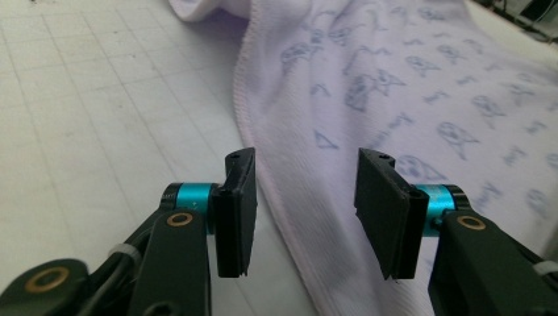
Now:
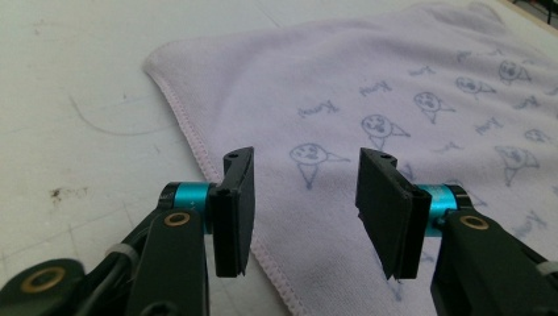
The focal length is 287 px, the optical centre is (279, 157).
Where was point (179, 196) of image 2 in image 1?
on the gripper
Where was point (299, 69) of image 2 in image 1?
out of view
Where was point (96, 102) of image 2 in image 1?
out of view
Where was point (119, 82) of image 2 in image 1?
out of view
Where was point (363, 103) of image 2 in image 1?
out of view
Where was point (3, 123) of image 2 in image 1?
out of view
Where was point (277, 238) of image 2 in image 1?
[188, 42]
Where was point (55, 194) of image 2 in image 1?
[31, 0]
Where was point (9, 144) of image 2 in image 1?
out of view
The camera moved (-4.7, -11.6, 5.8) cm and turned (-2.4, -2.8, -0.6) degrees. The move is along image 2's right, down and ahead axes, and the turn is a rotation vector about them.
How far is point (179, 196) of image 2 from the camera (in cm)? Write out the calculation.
Match in image 1: it moves with the camera, so can't triangulate
Depth by eye ~ 7.8 cm
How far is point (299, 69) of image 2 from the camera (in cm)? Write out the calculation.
Match in image 1: out of view, so can't triangulate
Depth by eye ~ 19.2 cm
